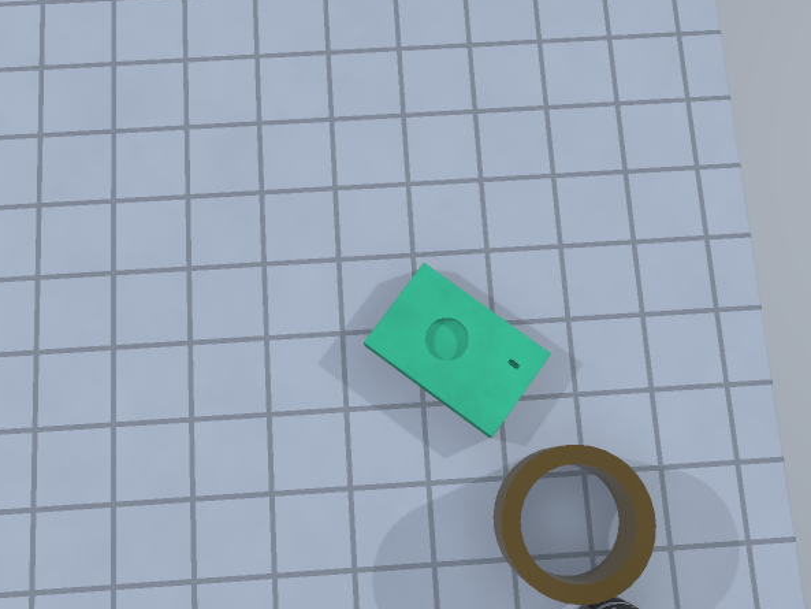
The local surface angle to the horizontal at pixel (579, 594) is 0°.
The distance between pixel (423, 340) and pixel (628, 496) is 7 inches.
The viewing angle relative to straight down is 10°.
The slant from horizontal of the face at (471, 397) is 0°.
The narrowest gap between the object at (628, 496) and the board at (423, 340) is 1 inch.
